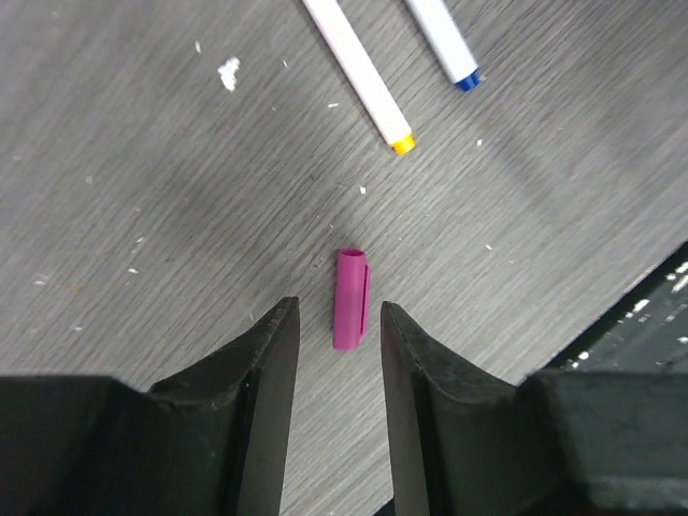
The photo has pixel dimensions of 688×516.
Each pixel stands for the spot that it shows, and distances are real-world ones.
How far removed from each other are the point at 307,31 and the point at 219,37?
30 mm

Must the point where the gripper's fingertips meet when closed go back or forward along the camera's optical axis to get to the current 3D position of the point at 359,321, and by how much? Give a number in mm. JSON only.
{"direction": "forward", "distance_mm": 28}

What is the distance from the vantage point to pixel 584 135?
0.556 ft

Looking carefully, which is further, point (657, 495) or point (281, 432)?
point (281, 432)

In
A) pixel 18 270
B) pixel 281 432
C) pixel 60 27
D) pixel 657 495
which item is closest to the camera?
pixel 657 495

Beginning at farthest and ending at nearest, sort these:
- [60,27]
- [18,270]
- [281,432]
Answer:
1. [18,270]
2. [60,27]
3. [281,432]

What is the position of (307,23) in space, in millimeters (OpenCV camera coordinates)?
(-12, -81, 143)

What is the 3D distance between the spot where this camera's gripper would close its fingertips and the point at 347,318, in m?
0.027

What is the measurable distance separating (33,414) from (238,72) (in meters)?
0.137

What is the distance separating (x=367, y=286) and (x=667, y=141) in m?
0.140

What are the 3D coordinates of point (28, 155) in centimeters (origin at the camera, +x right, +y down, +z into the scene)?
(-11.0, -3.6, 14.5)

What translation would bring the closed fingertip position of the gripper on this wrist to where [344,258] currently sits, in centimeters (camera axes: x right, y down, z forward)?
(0.2, -1.7, 1.6)

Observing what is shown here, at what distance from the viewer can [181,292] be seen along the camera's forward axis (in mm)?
169

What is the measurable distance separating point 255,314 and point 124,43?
0.108 m

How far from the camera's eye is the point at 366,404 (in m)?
0.200

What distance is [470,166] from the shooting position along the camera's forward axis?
0.549ft

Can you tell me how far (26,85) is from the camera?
0.138 meters

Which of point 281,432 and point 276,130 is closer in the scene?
point 281,432

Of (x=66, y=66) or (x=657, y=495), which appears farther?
(x=66, y=66)

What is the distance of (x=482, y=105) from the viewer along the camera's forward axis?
160mm

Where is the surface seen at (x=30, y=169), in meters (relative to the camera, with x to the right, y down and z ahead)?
(-0.111, -0.032, 0.147)

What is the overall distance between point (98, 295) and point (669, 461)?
7.11 inches

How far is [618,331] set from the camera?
20.5cm

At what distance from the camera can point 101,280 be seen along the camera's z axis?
0.163 meters

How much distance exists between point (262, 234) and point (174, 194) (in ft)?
0.117

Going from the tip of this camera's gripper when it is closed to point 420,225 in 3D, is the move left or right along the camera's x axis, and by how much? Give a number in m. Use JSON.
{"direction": "right", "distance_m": 0.034}

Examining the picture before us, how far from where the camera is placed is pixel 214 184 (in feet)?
0.514
